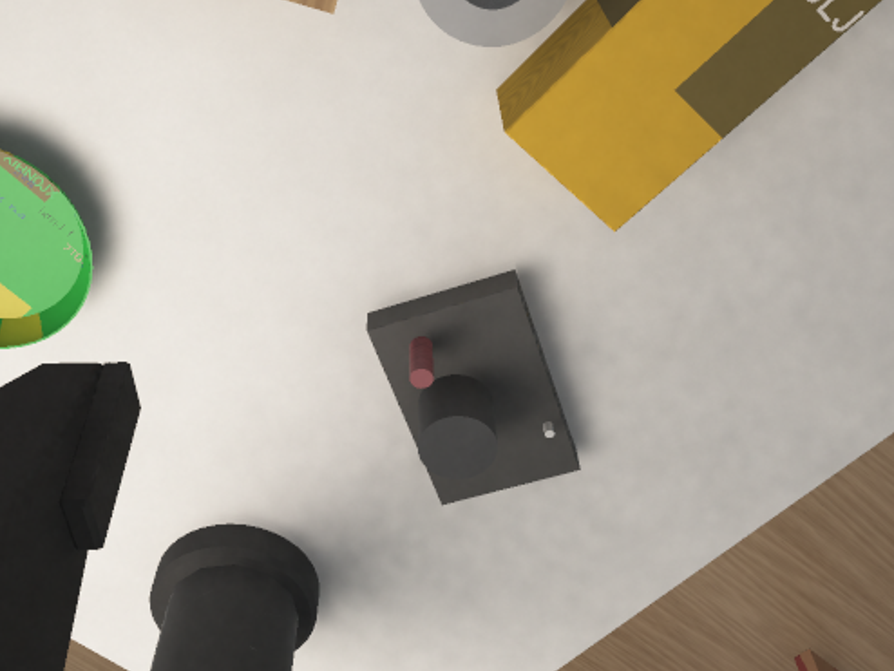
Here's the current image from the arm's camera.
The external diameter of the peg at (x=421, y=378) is 1 cm.
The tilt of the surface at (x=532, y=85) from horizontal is 90°.
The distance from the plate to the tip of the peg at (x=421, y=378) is 3 cm.
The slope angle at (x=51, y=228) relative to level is 0°.
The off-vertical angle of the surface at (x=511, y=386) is 90°.
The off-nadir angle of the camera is 32°.
